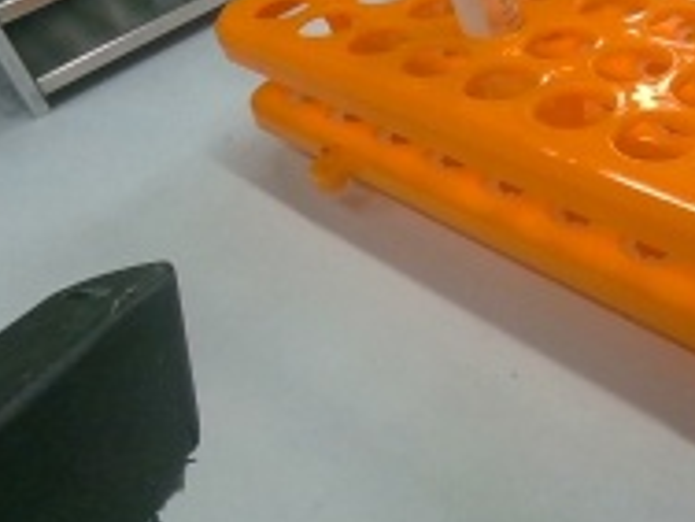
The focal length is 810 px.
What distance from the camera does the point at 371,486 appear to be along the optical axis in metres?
0.18

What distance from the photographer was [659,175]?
0.15m

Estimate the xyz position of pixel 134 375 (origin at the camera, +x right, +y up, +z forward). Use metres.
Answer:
(-0.020, -0.011, 0.083)

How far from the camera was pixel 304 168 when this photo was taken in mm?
277

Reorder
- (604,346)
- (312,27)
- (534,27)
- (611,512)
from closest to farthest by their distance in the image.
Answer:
(611,512)
(604,346)
(534,27)
(312,27)

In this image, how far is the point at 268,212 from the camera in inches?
10.35

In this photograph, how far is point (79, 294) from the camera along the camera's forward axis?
8.7cm

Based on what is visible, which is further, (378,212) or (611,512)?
(378,212)

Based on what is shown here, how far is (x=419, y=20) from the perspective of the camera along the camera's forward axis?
9.41 inches

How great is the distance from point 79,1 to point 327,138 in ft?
0.51

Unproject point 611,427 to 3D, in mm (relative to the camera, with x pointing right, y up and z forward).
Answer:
(58, -37, 169)

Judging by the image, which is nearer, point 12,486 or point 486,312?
point 12,486

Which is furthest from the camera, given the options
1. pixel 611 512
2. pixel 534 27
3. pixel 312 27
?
pixel 312 27

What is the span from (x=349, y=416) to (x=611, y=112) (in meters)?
0.09

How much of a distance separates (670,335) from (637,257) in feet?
0.06

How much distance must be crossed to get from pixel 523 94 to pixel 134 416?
0.13 metres

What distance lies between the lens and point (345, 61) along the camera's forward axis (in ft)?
0.72

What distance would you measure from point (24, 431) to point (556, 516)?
11.8cm

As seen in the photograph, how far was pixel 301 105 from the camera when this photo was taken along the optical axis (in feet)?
0.83

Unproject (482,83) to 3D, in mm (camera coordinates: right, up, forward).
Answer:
(34, 44, 198)

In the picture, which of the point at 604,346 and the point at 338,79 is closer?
the point at 604,346

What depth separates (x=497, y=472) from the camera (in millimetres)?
170

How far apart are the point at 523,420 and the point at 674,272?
4.8 cm
